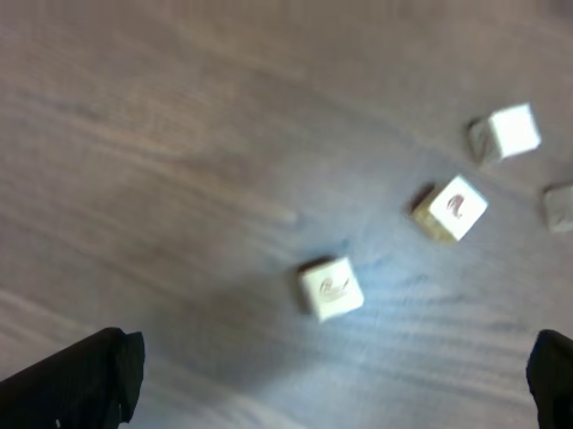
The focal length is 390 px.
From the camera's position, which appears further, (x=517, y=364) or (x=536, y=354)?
(x=517, y=364)

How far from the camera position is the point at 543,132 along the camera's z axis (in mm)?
291

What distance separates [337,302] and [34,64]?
25.1cm

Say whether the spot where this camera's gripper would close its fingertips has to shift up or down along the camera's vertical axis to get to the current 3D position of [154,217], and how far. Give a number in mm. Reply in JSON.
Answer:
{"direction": "up", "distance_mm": 32}

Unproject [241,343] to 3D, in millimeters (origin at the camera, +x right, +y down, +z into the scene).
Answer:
(-28, 84, 254)

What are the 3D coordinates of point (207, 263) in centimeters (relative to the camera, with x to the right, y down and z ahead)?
(-5.1, 3.2, 25.9)

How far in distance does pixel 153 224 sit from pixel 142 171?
0.120 ft

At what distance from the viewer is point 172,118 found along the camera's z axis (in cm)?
27.1

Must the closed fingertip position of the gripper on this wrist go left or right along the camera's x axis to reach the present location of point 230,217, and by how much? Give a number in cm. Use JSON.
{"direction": "left", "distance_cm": 4.4}

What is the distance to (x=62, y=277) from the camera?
0.252m

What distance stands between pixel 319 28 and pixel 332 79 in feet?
0.136

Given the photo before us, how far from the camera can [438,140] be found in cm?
28.3

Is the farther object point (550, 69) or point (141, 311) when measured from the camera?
point (550, 69)

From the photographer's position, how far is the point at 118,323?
0.823 ft

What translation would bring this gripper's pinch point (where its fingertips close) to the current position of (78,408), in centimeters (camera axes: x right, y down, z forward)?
(-4.7, 0.3, -1.9)

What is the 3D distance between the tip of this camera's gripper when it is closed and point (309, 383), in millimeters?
177

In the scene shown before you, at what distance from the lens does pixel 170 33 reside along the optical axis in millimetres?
279

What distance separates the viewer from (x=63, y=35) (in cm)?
27.3

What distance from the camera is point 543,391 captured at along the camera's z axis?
0.259 feet

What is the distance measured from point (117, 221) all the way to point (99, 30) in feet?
0.436

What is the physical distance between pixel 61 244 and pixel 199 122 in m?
0.117

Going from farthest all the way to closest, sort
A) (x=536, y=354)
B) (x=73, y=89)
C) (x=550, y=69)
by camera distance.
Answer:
(x=550, y=69) → (x=73, y=89) → (x=536, y=354)

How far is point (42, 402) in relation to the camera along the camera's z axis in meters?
0.067

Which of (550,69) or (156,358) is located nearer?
(156,358)

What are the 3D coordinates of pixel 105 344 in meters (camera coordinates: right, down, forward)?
(-0.038, 0.027, 0.085)

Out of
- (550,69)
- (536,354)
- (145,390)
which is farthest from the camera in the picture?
(550,69)

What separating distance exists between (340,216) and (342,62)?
116 mm
